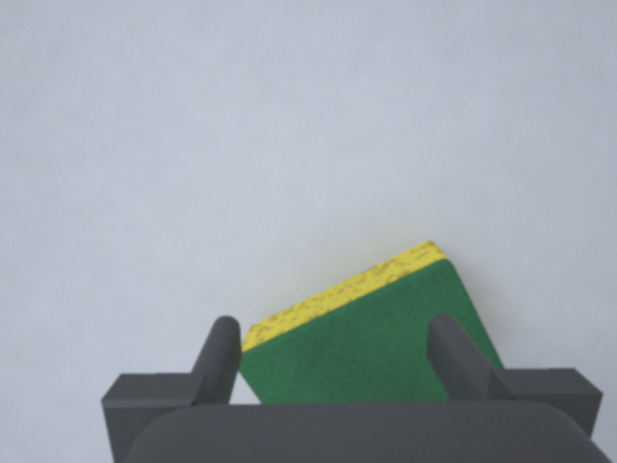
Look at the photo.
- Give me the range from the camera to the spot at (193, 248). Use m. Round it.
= 0.18
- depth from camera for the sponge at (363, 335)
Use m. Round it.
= 0.15
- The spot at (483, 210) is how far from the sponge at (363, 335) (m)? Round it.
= 0.08
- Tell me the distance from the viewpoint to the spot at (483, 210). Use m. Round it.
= 0.16
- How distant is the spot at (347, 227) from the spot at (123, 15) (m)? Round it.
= 0.14
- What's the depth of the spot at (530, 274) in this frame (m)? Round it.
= 0.17
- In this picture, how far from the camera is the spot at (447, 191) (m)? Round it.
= 0.16
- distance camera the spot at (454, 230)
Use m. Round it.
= 0.17
